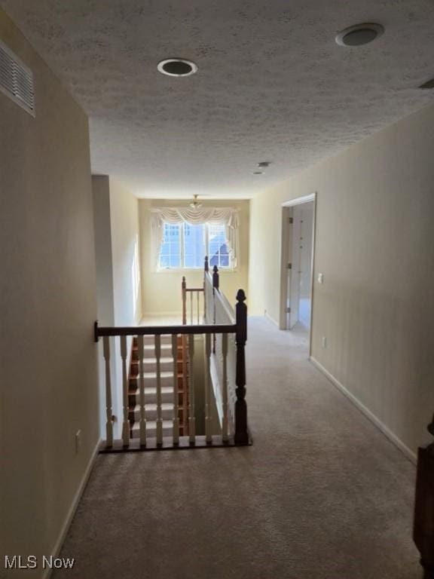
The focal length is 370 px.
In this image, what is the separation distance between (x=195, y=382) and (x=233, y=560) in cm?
599

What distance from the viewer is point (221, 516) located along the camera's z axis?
2.04 meters

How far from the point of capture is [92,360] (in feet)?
8.41

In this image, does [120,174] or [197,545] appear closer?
[197,545]

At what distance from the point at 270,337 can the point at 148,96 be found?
4193 millimetres

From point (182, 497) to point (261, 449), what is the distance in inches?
28.8

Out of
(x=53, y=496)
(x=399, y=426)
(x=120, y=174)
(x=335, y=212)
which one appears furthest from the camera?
(x=120, y=174)

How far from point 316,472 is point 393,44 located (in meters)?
2.40

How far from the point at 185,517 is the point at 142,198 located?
730 centimetres

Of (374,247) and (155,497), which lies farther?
(374,247)

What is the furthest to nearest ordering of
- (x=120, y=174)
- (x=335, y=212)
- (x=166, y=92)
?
1. (x=120, y=174)
2. (x=335, y=212)
3. (x=166, y=92)

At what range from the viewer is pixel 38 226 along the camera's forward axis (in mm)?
1636

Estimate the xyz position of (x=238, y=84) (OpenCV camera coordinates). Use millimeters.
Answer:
(116, -1103, 2020)

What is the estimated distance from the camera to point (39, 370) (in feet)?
5.29

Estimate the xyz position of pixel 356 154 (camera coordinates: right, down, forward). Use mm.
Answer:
(1263, -1215, 3383)

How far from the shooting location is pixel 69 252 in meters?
2.08

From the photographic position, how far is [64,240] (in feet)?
6.53

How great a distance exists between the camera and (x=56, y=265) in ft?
6.08

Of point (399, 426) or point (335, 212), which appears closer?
point (399, 426)

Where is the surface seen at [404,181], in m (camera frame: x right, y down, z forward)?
(1.32, -0.76, 2.63)

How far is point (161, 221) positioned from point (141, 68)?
6.86 m

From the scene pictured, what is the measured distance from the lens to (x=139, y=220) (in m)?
8.52

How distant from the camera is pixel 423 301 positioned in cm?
244
